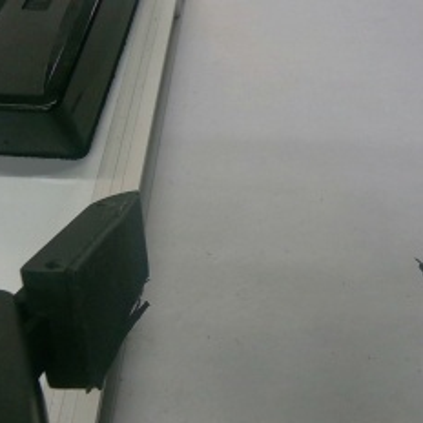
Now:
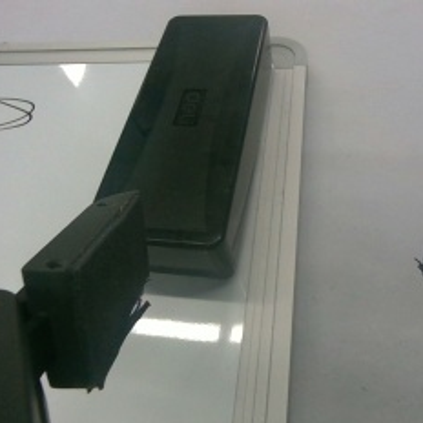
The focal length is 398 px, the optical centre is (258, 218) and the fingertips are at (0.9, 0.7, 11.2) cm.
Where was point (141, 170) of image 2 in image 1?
out of view
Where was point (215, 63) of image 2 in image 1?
out of view
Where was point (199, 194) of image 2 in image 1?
[39, 64]
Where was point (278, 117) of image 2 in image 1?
[145, 21]
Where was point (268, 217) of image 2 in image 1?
[124, 105]
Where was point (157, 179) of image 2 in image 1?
out of view
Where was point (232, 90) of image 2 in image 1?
out of view
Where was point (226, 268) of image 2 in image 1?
[73, 143]
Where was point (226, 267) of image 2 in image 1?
[72, 141]
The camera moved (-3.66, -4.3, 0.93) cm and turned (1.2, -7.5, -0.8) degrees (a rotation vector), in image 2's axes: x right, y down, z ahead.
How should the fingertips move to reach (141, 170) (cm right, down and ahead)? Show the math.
Match in image 1: out of view, so can't triangulate
Depth by eye ≈ 14.6 cm
Right of the camera = (x − centre x) × depth ÷ focal length = (141 − 258) × 14.6 ÷ 398 = -4.3 cm
Down from the camera = (y − centre y) × depth ÷ focal length = (170 − 218) × 14.6 ÷ 398 = -1.8 cm
From the fingertips = (right, down, depth) − fingertips = (-4.3, -1.8, 14.6) − (0.9, 0.7, 11.2) = (-5.2, -2.5, 3.4) cm
Between the fingers? no
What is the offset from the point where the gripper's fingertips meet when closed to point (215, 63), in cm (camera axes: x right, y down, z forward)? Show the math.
Match in image 1: out of view, so can't triangulate
Depth by eye ≈ 17.4 cm
Right of the camera = (x − centre x) × depth ÷ focal length = (215 − 258) × 17.4 ÷ 398 = -1.9 cm
Down from the camera = (y − centre y) × depth ÷ focal length = (63 − 218) × 17.4 ÷ 398 = -6.8 cm
From the fingertips = (right, down, depth) − fingertips = (-1.9, -6.8, 17.4) − (0.9, 0.7, 11.2) = (-2.8, -7.5, 6.2) cm
Between the fingers? no
